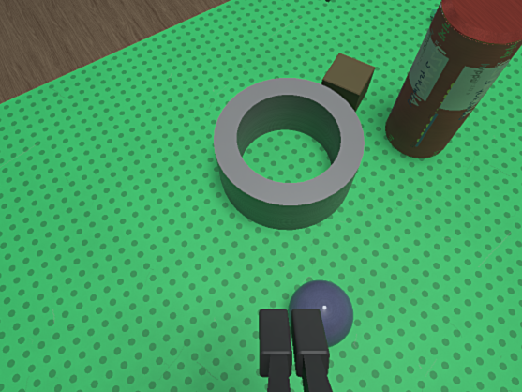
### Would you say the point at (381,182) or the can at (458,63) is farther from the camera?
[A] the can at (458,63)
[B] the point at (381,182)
B

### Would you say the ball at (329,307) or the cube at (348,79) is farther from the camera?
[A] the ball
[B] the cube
B

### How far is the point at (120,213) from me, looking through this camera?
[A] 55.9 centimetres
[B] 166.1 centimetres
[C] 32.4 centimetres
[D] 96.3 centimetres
C

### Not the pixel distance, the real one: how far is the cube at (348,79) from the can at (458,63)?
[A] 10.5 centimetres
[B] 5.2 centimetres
A

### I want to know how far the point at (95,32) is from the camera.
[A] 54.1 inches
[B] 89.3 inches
A

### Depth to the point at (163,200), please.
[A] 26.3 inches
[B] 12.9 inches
B

